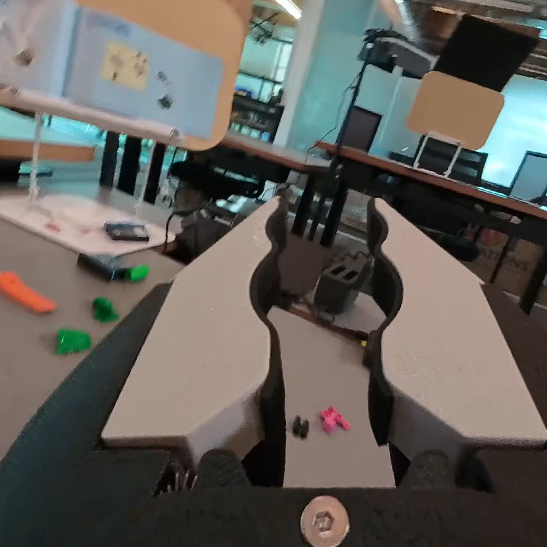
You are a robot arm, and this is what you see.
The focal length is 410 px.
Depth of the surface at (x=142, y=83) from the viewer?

About 59 cm

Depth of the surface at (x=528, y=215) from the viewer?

About 147 cm

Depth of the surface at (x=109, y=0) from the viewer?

About 56 cm

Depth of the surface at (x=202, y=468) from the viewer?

About 6 cm

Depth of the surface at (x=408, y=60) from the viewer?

About 153 cm

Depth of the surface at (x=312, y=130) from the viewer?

About 415 cm

